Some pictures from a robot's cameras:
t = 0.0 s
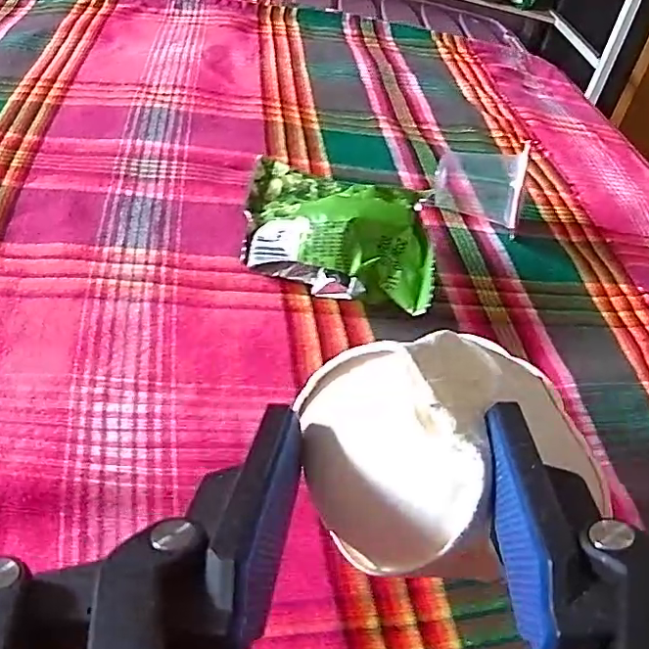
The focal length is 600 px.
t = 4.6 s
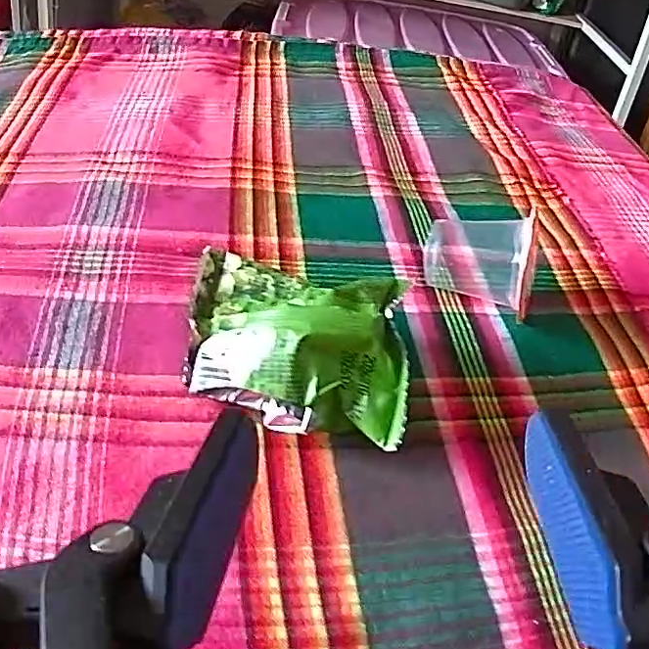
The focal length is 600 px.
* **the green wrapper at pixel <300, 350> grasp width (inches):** 1.8
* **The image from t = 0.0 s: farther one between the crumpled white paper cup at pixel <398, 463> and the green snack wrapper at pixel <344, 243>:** green snack wrapper
